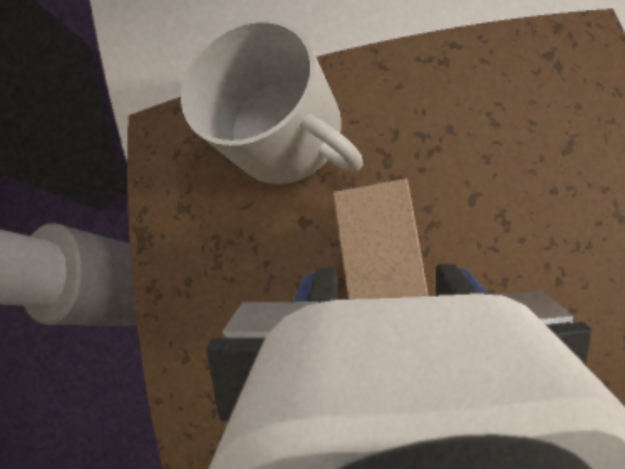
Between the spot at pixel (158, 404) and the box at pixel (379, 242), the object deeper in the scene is the spot at pixel (158, 404).
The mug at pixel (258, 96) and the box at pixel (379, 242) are 19.2 cm apart.
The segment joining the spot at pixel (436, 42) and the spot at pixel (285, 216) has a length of 17.8 cm.
